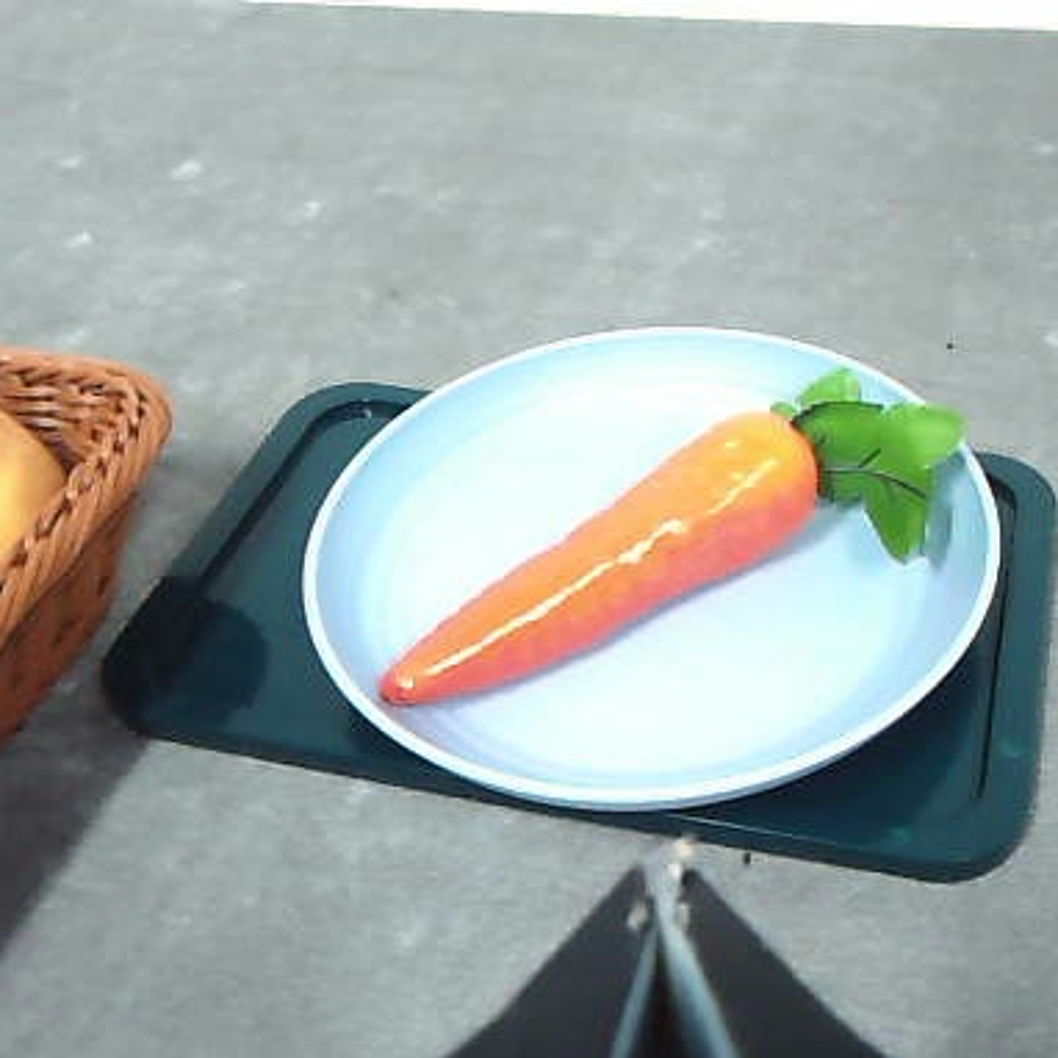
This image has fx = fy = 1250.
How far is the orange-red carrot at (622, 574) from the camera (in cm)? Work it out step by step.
Actual size ~ 12.2 cm
Endpoints: (451, 697), (807, 442)
Size in pixels = sqrt((807 - 451)**2 + (697 - 442)**2) = 438 px
Distance from the camera = focal length * actual size / size in pixels = 1250 * 12.2 / 438 = 34.8 cm
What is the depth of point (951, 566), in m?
0.352
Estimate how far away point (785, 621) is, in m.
0.356
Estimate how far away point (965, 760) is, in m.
0.324
